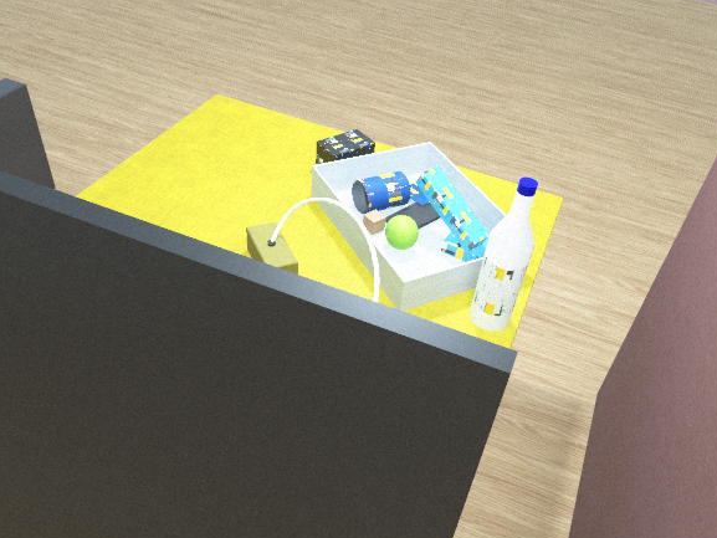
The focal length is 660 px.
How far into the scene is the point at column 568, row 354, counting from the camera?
2.00 meters.

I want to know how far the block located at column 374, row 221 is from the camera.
1.37 meters.

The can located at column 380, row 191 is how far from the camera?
1.40 meters.

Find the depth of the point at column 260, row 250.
1.25 meters.

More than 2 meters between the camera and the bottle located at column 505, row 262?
No.

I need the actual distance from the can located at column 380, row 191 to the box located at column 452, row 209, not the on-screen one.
0.17 meters.

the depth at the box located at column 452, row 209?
1.32 meters.

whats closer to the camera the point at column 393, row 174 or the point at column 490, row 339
The point at column 490, row 339.

